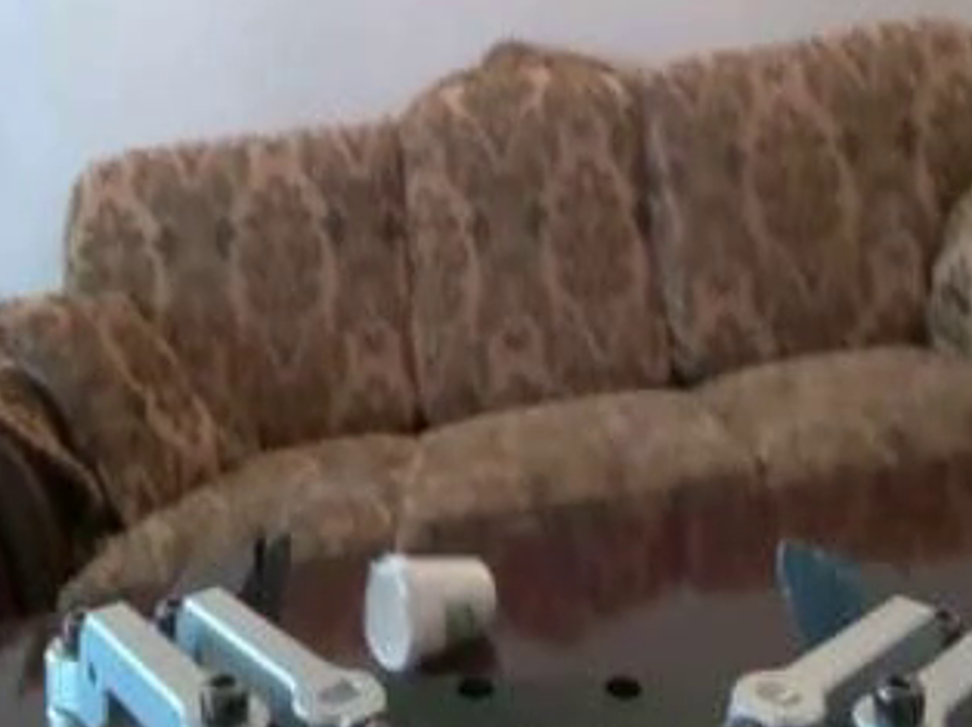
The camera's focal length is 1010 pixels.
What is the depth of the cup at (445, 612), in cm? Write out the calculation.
Physical span ≈ 10.9 cm
Edge pixels: (363, 612), (493, 612)
Span in the image = 493 - 363 = 130 px
Depth = focal length · physical span / span in the image = 1010 · 10.9 / 130 = 84.7 cm
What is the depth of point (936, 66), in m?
2.073
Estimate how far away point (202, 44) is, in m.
2.396
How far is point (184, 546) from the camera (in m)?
1.500
